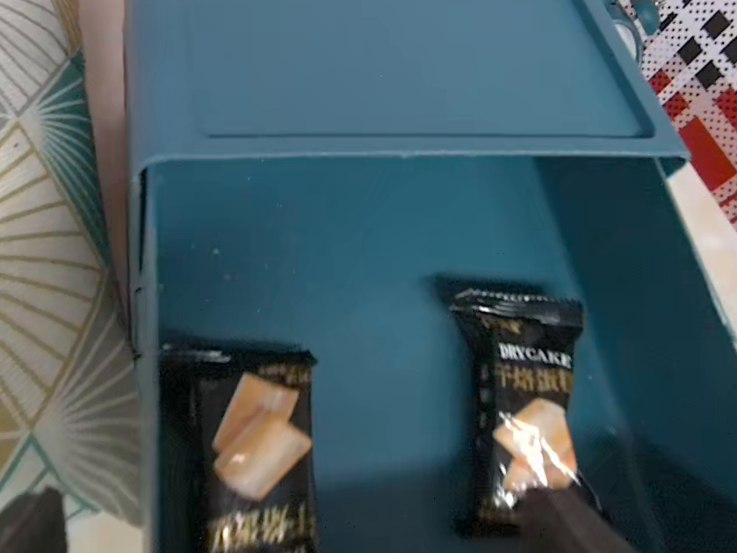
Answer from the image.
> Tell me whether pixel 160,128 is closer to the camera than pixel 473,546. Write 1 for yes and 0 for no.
1
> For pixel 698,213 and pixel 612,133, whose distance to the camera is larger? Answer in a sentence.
That's pixel 698,213.
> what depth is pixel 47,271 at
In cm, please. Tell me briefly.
Approximately 22.8 cm.
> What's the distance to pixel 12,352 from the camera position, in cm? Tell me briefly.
21.3 cm.
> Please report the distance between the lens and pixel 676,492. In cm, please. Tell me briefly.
Estimated at 23.6 cm.
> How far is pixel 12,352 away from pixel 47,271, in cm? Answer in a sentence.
My estimate is 3.2 cm.
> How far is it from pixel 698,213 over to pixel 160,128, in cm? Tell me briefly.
Straight line: 54.2 cm.
